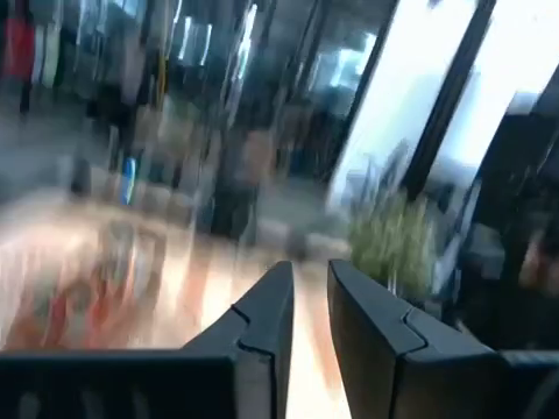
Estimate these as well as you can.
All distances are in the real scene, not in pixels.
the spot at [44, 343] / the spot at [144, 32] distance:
12.8 feet
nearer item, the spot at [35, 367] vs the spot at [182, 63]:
the spot at [35, 367]
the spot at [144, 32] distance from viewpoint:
11.9 feet
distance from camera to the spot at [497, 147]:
9.5 feet
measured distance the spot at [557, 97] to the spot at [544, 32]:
2.3 feet
